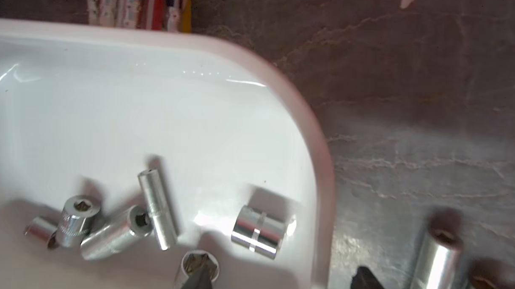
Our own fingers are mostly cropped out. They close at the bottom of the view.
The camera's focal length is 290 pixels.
(1) Must the jaws be moved left so they line up with the chrome cylindrical socket located at (128, 227)?
Solution: Yes
(2) What distance is the chrome cylindrical socket located at (128, 227) from the camera at (cm)?
Solution: 17.7 centimetres
